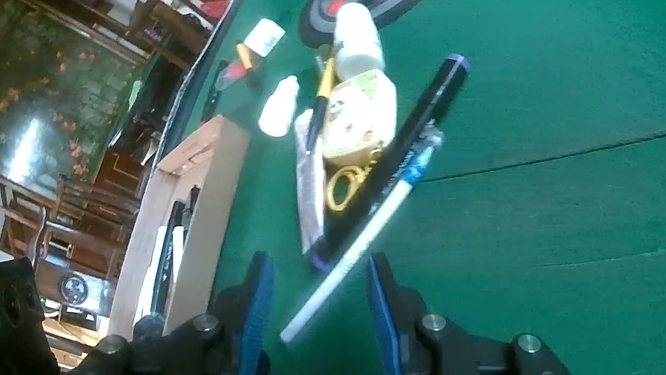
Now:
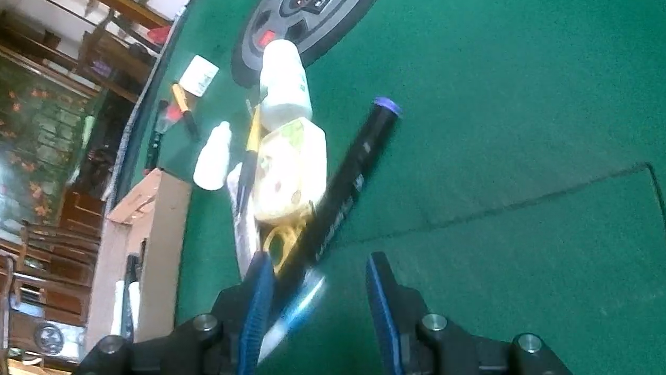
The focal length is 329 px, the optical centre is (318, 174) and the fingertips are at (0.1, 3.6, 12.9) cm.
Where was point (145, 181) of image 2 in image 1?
[203, 128]
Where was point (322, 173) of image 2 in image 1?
[392, 121]
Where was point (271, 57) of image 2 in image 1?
[345, 15]
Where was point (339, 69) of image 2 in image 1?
[410, 33]
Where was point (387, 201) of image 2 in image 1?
[454, 145]
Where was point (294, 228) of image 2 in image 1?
[362, 167]
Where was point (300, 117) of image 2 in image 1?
[374, 68]
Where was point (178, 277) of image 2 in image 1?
[227, 222]
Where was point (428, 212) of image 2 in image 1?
[492, 155]
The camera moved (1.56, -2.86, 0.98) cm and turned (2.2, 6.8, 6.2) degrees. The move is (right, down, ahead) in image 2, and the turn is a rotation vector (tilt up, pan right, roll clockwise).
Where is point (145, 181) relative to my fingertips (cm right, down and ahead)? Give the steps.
Match in image 1: (203, 128)
Lens distortion: too large to triangulate
Depth by eye ≈ 31.4 cm
Right of the camera ≈ -18.3 cm
Down from the camera ≈ 0.7 cm
Offset = (right, down, depth) - fingertips = (-18.3, 0.7, 31.4) - (0.1, 3.6, 12.9) = (-18.4, -2.9, 18.5) cm
Between the fingers? no
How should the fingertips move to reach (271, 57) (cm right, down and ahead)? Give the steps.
Match in image 1: (345, 15)
Lens distortion: too large to triangulate
Depth by eye ≈ 24.2 cm
Right of the camera ≈ -3.6 cm
Down from the camera ≈ -9.1 cm
Offset = (right, down, depth) - fingertips = (-3.6, -9.1, 24.2) - (0.1, 3.6, 12.9) = (-3.7, -12.7, 11.3) cm
Between the fingers? no
